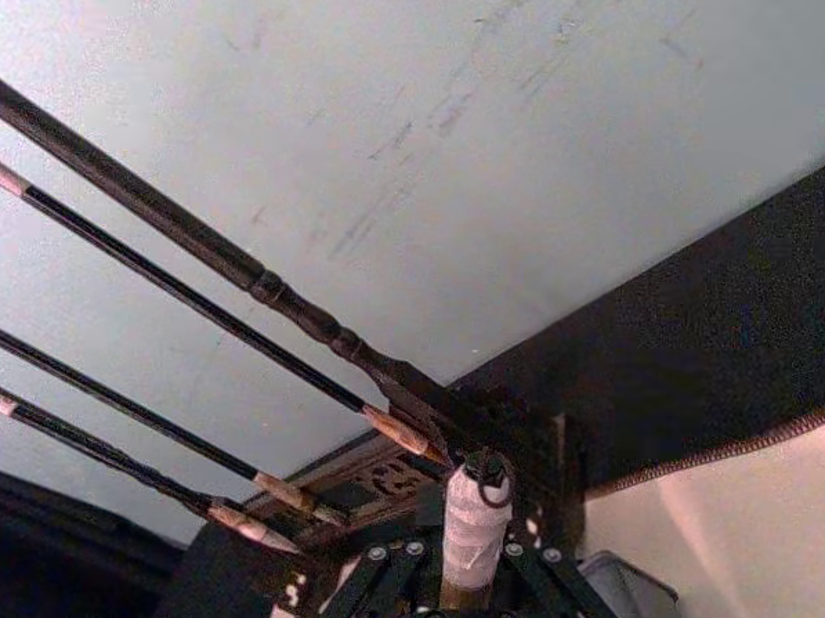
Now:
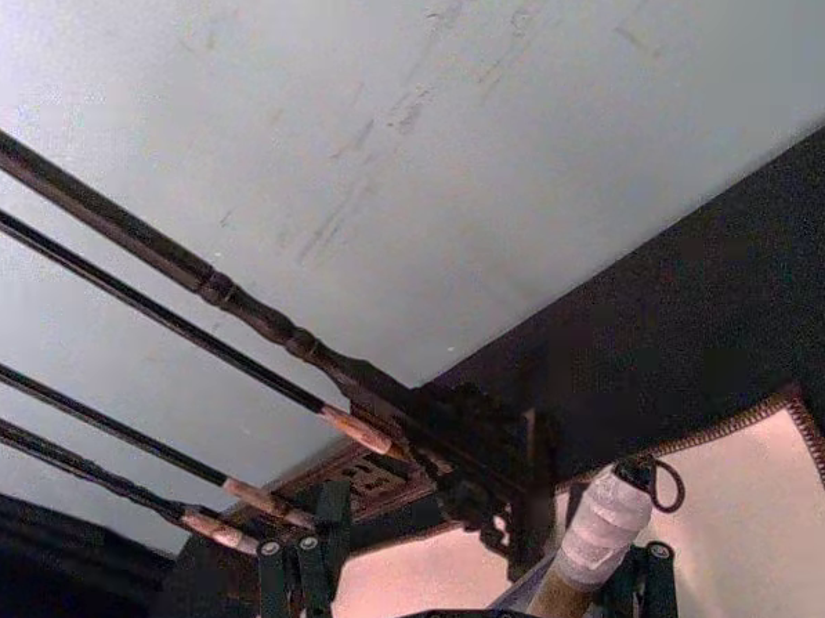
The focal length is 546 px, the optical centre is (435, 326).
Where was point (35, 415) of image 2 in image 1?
[57, 403]
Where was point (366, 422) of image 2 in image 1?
[404, 422]
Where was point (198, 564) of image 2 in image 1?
[211, 555]
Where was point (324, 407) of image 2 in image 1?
[364, 406]
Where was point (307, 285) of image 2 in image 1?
[335, 283]
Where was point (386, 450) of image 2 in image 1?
[422, 450]
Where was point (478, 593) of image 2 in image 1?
hidden
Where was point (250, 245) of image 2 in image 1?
[282, 242]
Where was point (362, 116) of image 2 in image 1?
[402, 118]
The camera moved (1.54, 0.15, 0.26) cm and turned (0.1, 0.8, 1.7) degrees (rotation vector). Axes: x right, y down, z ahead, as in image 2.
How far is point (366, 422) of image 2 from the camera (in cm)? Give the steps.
In image 1: (404, 422)
Lens distortion: small
Corrected for the turn = (404, 422) rotated by (-0.1, -0.8, -1.7) degrees = (399, 424)
Parallax in x = 399 - 366 = 33 px
Pixels from centre = 399 - 435 = -36 px
Depth = (focal length × move right - pixels from centre × move ahead) / parallax = (546 × 1.54 - (-36) × 0.26) / 33 = (840.84 - (-9.36)) / 33 = 850.2 / 33 = 25.8 cm
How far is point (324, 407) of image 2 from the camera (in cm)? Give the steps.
In image 1: (364, 406)
Lens distortion: small
Corrected for the turn = (364, 406) rotated by (-0.1, -0.8, -1.7) degrees = (359, 409)
Parallax in x = 359 - 324 = 35 px
Pixels from centre = 359 - 435 = -76 px
Depth = (focal length × move right - pixels from centre × move ahead) / parallax = (546 × 1.54 - (-76) × 0.26) / 35 = (840.84 - (-19.76)) / 35 = 860.6 / 35 = 24.6 cm
